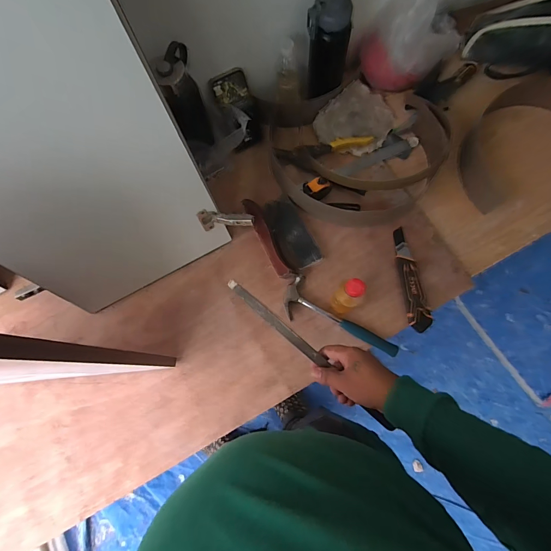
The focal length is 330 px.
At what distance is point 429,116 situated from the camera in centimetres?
76.8

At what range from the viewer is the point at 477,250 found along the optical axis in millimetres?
736

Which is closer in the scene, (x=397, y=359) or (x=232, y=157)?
(x=232, y=157)

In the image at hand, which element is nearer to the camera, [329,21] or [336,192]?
[329,21]

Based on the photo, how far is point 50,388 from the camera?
0.678m

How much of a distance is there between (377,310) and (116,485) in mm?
625

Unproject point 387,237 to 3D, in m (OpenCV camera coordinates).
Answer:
(0.249, -0.084, 0.740)

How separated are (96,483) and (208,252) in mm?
515

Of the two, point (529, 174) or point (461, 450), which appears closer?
point (461, 450)

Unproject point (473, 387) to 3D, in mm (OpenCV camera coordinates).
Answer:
(745, 421, 1249)

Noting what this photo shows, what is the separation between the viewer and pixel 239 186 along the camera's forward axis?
0.781 m

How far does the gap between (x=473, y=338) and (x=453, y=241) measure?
696 millimetres

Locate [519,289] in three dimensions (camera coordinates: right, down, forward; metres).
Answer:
(0.942, 0.056, 1.286)

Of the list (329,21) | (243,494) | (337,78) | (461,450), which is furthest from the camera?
(337,78)

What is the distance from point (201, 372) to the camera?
2.298ft

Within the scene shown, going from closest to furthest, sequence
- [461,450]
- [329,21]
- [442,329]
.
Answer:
[461,450], [329,21], [442,329]

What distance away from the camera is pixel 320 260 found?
726 millimetres

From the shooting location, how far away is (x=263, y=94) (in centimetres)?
74.2

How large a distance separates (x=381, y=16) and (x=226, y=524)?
0.936 meters

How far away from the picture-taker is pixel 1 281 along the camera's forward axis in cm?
72.9

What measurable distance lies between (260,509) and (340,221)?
595 mm

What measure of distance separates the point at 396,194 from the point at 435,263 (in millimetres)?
185

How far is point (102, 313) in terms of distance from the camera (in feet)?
2.380
